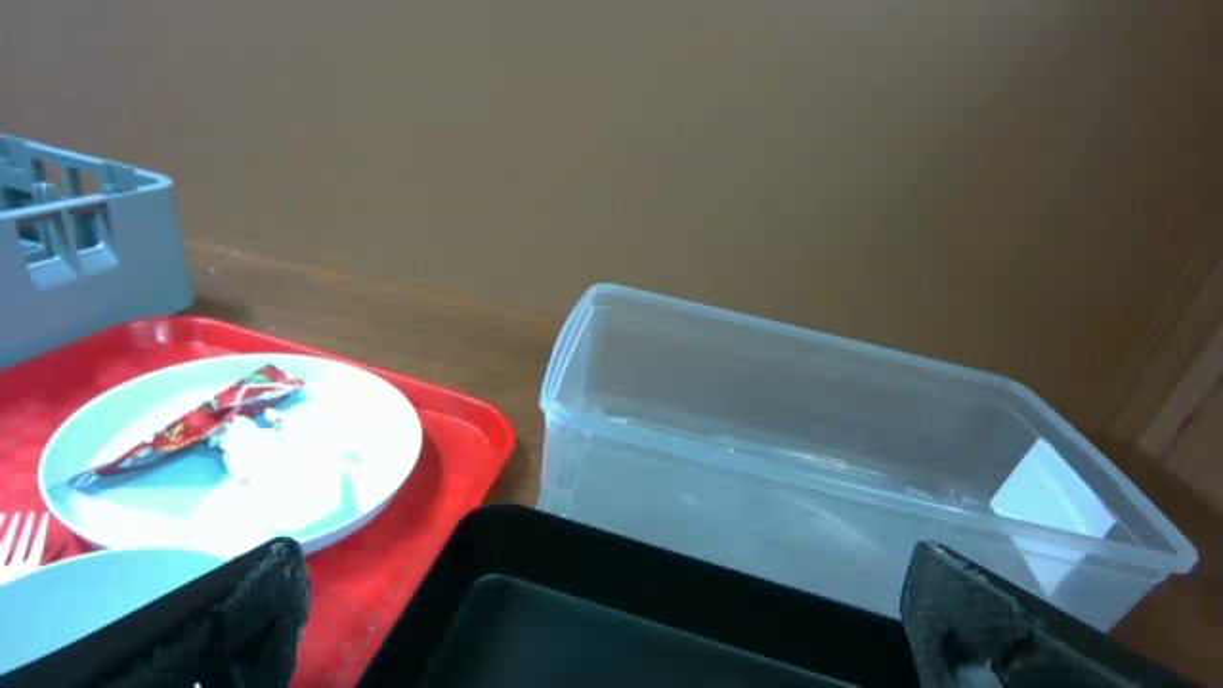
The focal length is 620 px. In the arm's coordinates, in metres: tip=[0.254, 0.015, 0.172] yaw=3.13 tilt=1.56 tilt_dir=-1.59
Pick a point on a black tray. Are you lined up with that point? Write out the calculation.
Black tray: at (555, 604)
Spot straight below the gripper: below the image
Error right in the image ~ 0.011 m
Error up in the image ~ 0.154 m
Image right, in the arm's axes = (cos(yaw), sin(yaw)) = (cos(3.13), sin(3.13)) = (-1.000, 0.012)
Image up, in the arm's axes = (-sin(yaw), cos(yaw)) = (-0.012, -1.000)
Move = error right * image right + error up * image up = 0.011 * (-1.000, 0.012) + 0.154 * (-0.012, -1.000) = (-0.013, -0.154) m
Target = tip + move = (0.254, 0.015) + (-0.013, -0.154) = (0.241, -0.139) m
Distance to move = sqrt((-0.013)**2 + (-0.154)**2) = 0.155 m
Lined up (within 0.02 m)? 0.155 >= 0.02, so no
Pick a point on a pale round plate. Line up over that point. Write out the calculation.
Pale round plate: at (176, 505)
Spot straight below the gripper: below the image
Error right in the image ~ -0.187 m
Error up in the image ~ 0.175 m
Image right, in the arm's axes = (cos(yaw), sin(yaw)) = (cos(3.13), sin(3.13)) = (-1.000, 0.012)
Image up, in the arm's axes = (-sin(yaw), cos(yaw)) = (-0.012, -1.000)
Move = error right * image right + error up * image up = -0.187 * (-1.000, 0.012) + 0.175 * (-0.012, -1.000) = (0.185, -0.177) m
Target = tip + move = (0.254, 0.015) + (0.185, -0.177) = (0.439, -0.162) m
Distance to move = sqrt(0.185**2 + (-0.177)**2) = 0.256 m
Lined up before moving (within 0.02 m)? 0.256 >= 0.02, so no
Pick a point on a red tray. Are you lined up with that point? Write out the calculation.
Red tray: at (367, 572)
Spot straight below the gripper: below the image
Error right in the image ~ -0.084 m
Error up in the image ~ 0.156 m
Image right, in the arm's axes = (cos(yaw), sin(yaw)) = (cos(3.13), sin(3.13)) = (-1.000, 0.012)
Image up, in the arm's axes = (-sin(yaw), cos(yaw)) = (-0.012, -1.000)
Move = error right * image right + error up * image up = -0.084 * (-1.000, 0.012) + 0.156 * (-0.012, -1.000) = (0.082, -0.157) m
Target = tip + move = (0.254, 0.015) + (0.082, -0.157) = (0.336, -0.142) m
Distance to move = sqrt(0.082**2 + (-0.157)**2) = 0.177 m
Lined up (within 0.02 m)? 0.177 >= 0.02, so no
